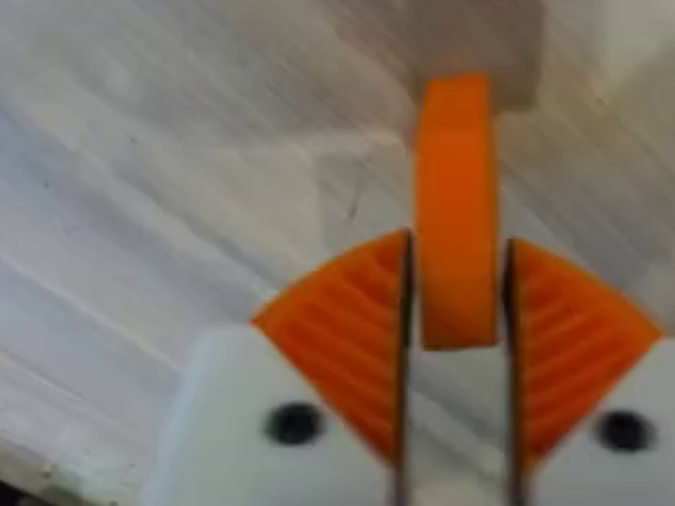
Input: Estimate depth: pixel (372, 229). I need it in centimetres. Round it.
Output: 27
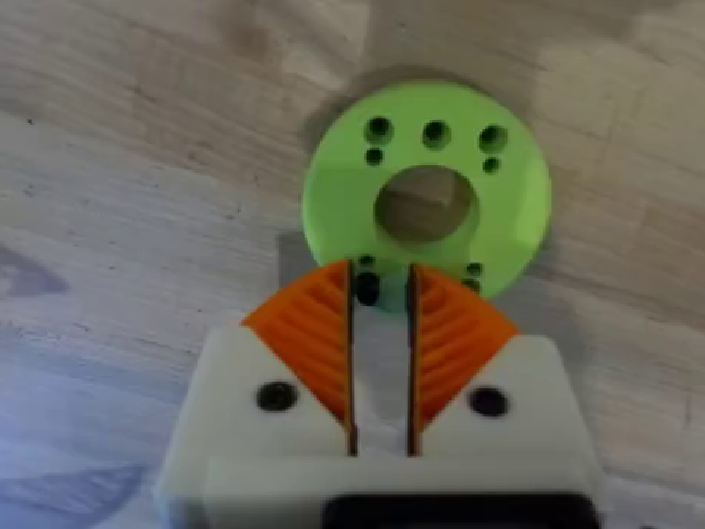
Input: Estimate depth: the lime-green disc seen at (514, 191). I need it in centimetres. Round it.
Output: 18
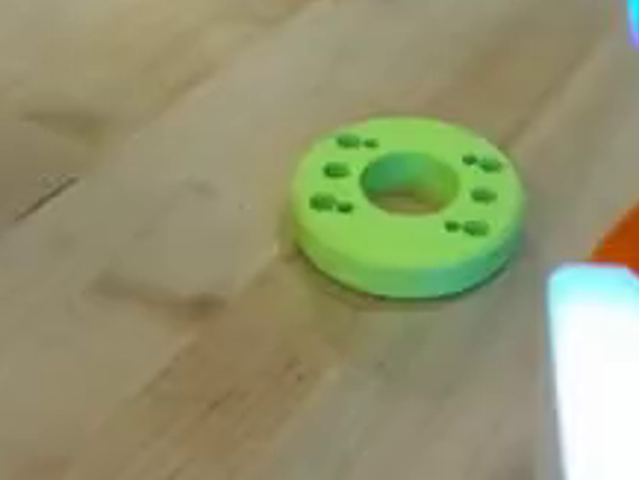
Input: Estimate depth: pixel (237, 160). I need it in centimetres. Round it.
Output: 45
